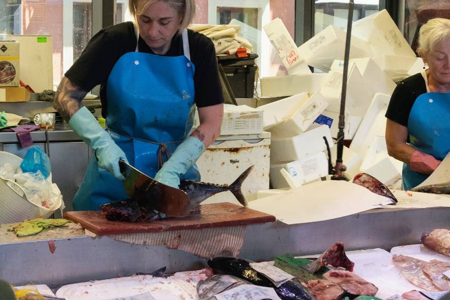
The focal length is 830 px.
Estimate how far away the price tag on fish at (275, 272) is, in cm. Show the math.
Edges: (250, 263), (294, 277)
Real size ≈ 15.7 cm
Apparent size = √((294 − 250)² + (277 − 263)²) = 46 px
Depth = focal length × real size / apparent size = 830 × 15.7 / 46 = 283.3 cm
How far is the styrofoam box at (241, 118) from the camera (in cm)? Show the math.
Edges: (222, 119), (263, 119)
Real size ≈ 28.1 cm
Apparent size = 263 − 222 = 41 px
Depth = focal length × real size / apparent size = 830 × 28.1 / 41 = 568.9 cm
